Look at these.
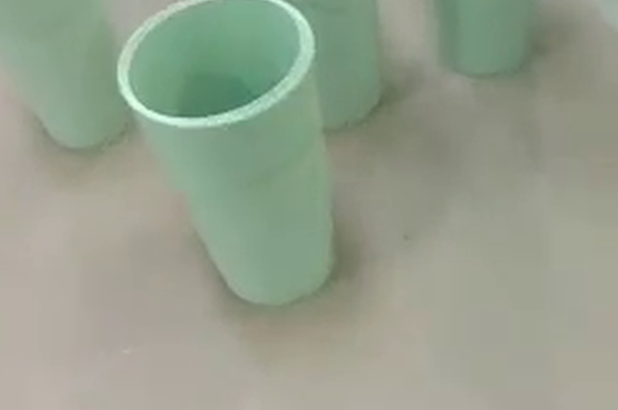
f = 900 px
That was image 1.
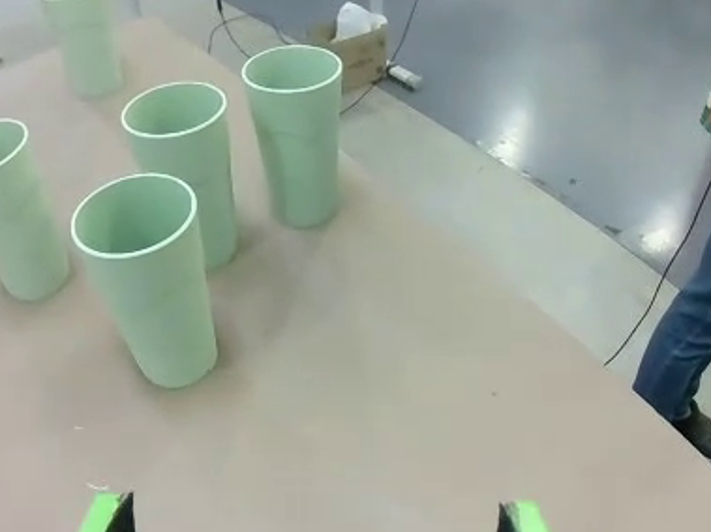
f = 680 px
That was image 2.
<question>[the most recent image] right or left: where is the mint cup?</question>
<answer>left</answer>
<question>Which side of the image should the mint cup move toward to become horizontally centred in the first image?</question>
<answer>right</answer>
